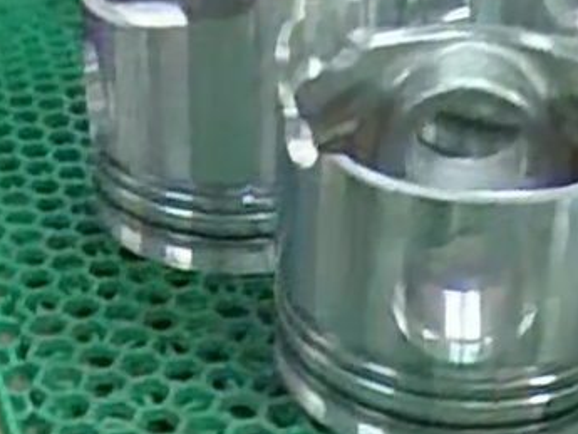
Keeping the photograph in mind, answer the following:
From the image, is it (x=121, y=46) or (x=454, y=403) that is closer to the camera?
(x=454, y=403)

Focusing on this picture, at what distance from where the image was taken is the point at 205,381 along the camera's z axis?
1.021 ft

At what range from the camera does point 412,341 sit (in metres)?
0.269

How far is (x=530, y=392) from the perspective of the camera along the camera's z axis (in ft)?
0.902

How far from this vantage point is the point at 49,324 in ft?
1.084

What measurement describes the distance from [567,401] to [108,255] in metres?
0.144

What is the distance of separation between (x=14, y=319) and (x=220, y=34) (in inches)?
3.90

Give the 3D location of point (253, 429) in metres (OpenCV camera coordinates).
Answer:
(-0.009, 0.053, 0.297)

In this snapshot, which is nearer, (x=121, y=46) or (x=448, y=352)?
(x=448, y=352)

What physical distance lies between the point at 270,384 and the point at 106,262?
0.238ft

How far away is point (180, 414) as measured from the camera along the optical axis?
0.301 metres

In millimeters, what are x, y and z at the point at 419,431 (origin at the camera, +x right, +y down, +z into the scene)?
(31, 51, 284)

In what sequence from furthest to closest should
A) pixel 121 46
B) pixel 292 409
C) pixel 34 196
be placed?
pixel 34 196 > pixel 121 46 > pixel 292 409

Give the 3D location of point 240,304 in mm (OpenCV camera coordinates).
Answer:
(-14, 25, 339)

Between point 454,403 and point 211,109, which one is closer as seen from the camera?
point 454,403

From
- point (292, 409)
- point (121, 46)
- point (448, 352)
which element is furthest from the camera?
point (121, 46)

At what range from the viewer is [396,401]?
0.283 m

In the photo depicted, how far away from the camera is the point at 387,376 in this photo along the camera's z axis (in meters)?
0.281

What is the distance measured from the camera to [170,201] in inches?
13.63

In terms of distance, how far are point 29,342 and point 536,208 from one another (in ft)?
0.482

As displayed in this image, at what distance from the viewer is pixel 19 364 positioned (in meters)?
0.318

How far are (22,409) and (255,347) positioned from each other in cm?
6.5
